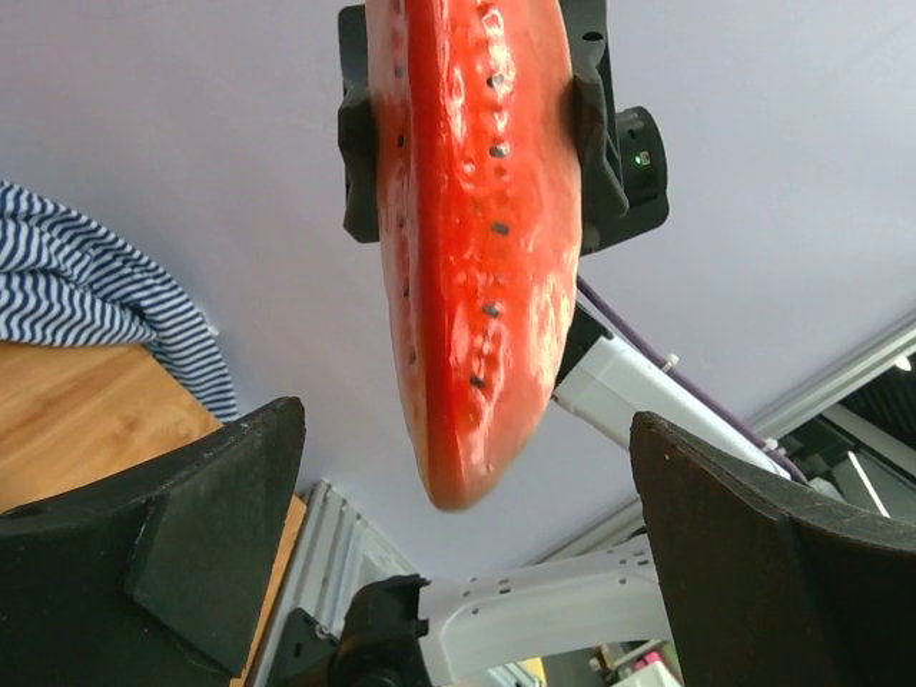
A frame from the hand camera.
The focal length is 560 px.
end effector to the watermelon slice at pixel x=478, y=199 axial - 2.9cm
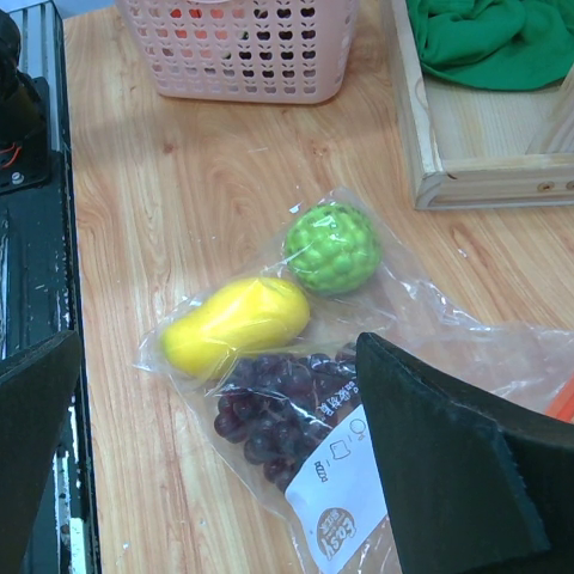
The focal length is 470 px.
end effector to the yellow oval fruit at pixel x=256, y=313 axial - 12.8cm
